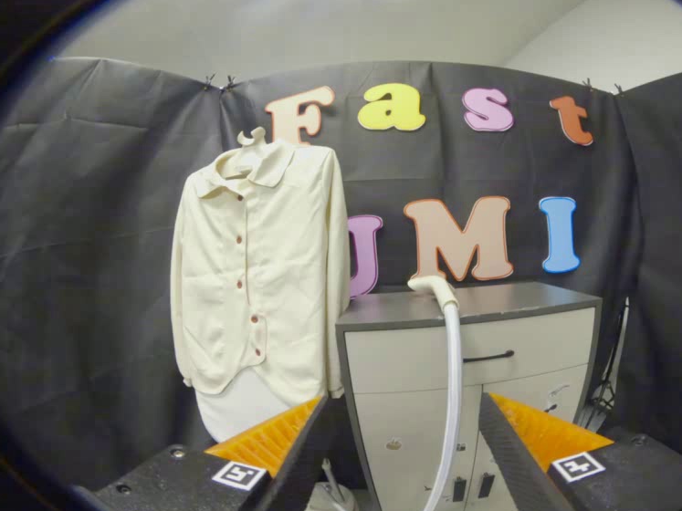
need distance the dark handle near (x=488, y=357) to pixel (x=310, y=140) 91.3 cm.
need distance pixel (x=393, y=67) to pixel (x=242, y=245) 93.4 cm.
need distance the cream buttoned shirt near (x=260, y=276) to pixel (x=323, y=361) 22.5 cm.
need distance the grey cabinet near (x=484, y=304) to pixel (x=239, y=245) 51.7 cm.
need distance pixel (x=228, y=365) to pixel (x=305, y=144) 80.1 cm.
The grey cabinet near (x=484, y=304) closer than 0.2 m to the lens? No.
